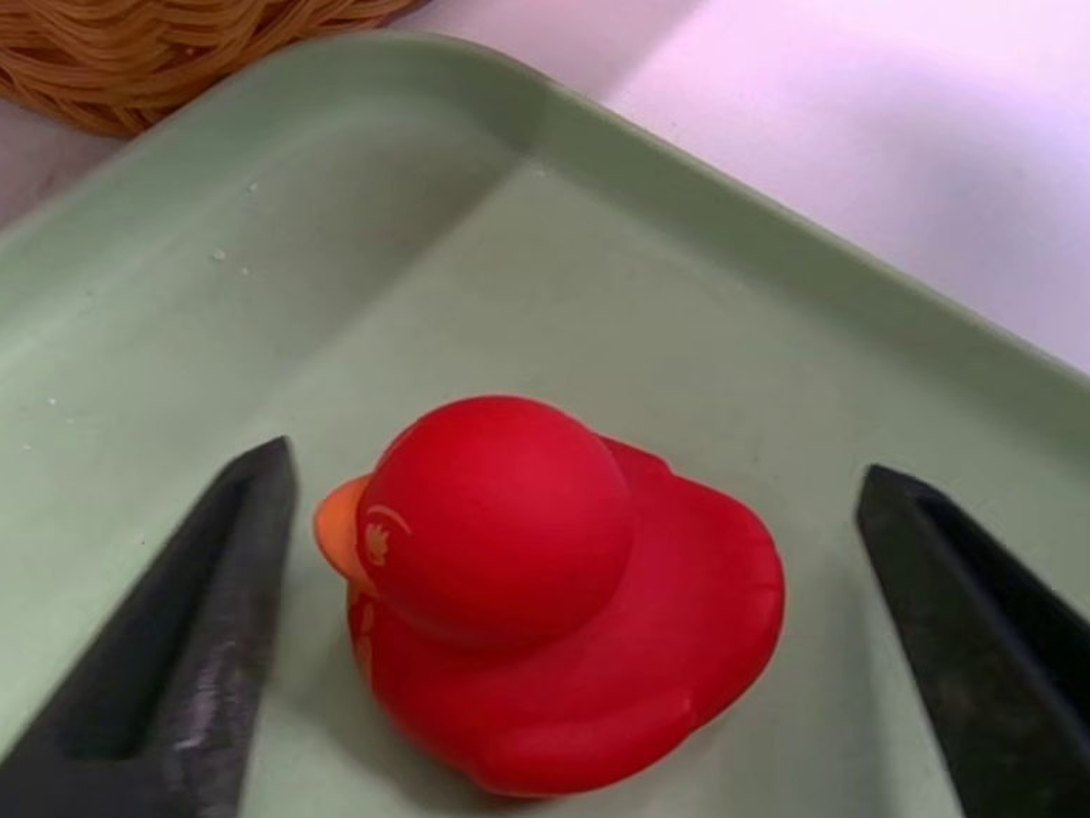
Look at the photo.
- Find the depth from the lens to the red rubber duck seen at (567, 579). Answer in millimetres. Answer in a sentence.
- The estimated depth of the red rubber duck seen at (567, 579) from the camera is 86 millimetres.
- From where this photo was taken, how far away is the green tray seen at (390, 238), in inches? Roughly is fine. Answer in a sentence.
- From the viewpoint of this photo, the green tray seen at (390, 238) is 6 inches away.
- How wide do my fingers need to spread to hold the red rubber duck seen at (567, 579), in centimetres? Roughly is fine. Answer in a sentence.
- A grasp on the red rubber duck seen at (567, 579) requires a jaw opening of about 4 centimetres.
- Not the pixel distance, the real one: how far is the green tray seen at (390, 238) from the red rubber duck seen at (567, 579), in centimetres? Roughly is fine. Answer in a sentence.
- The distance of the green tray seen at (390, 238) from the red rubber duck seen at (567, 579) is about 9 centimetres.
